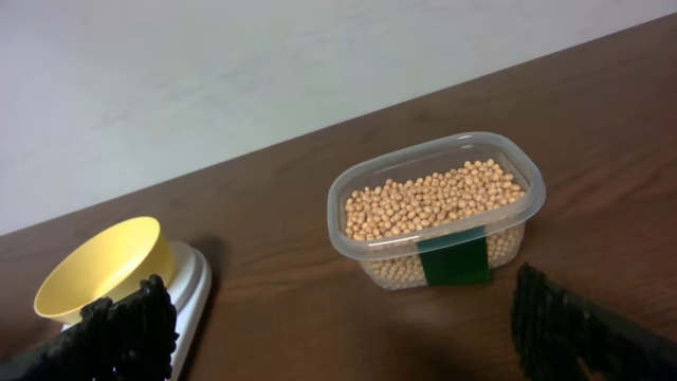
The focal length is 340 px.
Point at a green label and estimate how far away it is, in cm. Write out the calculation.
Position in the image: (455, 264)
Opposite edges: (423, 269), (487, 253)
Size in the image = √((487 − 423)² + (269 − 253)²) = 66 px
Physical size ≈ 4.6 cm
Depth = focal length × physical size ÷ size in the image = 340 × 4.6 ÷ 66 = 23.7 cm
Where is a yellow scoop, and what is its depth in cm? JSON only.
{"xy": [125, 254], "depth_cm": 36.7}
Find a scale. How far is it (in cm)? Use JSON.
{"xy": [188, 287], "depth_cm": 33.2}
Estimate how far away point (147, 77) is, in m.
0.558
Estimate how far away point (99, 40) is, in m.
0.528
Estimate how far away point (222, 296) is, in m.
0.353
